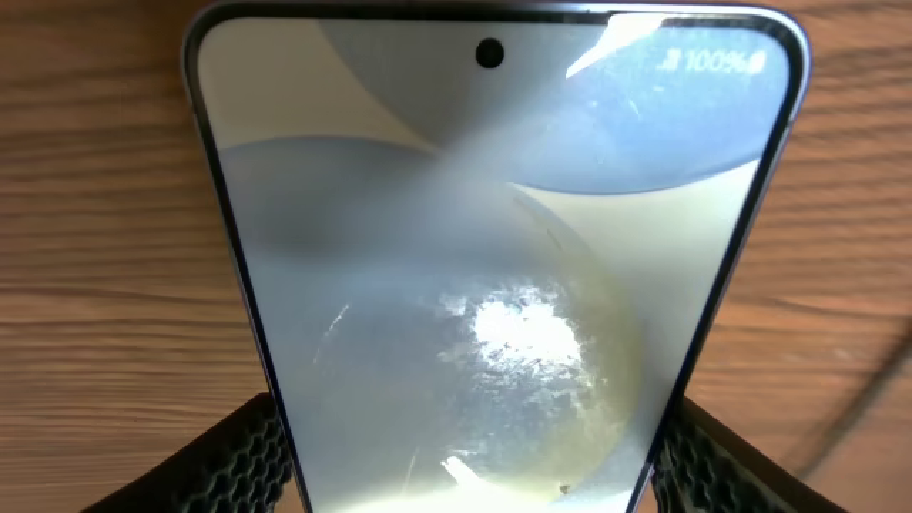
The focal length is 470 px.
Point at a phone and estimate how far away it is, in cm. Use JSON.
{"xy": [492, 164], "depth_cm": 6.0}
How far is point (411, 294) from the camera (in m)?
0.07
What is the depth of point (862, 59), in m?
0.11
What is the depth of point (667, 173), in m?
0.06
